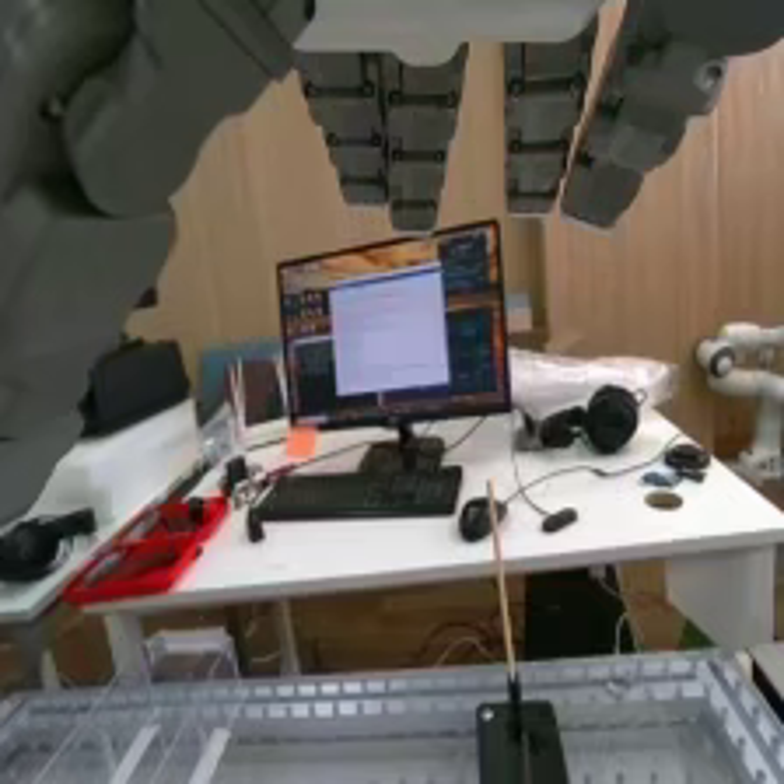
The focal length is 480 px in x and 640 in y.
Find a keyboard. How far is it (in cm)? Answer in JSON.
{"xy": [435, 495], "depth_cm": 93.1}
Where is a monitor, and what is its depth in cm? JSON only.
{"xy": [397, 334], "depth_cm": 108.9}
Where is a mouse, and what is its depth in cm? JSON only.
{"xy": [474, 519], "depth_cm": 80.9}
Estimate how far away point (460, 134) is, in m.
2.517
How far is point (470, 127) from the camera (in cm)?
250.6
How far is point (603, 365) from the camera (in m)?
1.121
